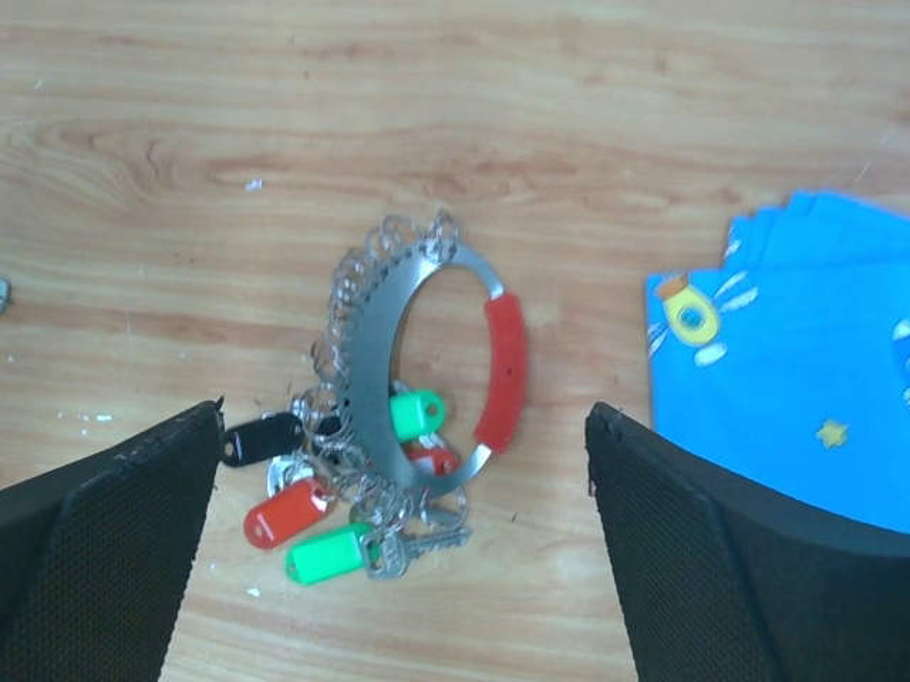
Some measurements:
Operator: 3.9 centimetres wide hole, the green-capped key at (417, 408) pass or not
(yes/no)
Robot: Yes.
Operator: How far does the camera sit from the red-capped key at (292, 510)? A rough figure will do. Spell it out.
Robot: Thirty centimetres.
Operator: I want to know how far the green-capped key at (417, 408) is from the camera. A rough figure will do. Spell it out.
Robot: Thirty centimetres.
